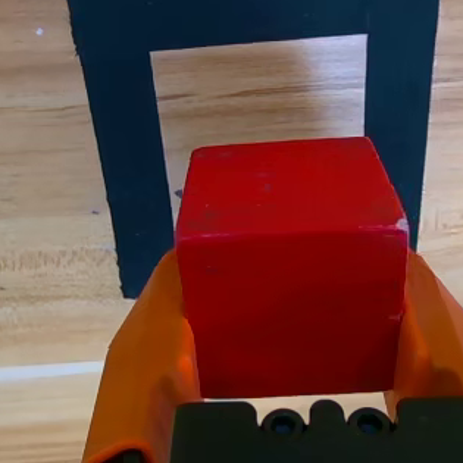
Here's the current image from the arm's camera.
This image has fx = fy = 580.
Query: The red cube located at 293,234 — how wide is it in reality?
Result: 4.2 centimetres
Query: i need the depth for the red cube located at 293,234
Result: 10.3 centimetres
